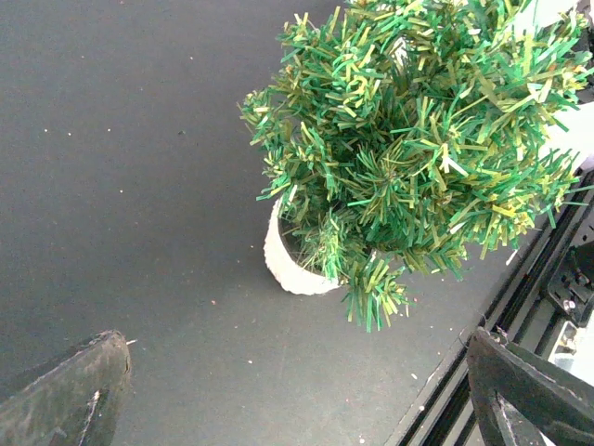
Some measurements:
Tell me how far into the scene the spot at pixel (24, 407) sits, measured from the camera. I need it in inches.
Somewhere near 2.5 inches.
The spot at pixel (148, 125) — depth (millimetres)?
I'd estimate 392 millimetres.
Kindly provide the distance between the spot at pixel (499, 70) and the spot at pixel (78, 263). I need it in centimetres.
Roughly 32.9 centimetres in a straight line.
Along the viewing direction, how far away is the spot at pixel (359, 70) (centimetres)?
The depth is 16.5 centimetres.
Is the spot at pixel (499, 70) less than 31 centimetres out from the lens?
Yep.
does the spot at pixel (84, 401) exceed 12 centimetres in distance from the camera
Nope.
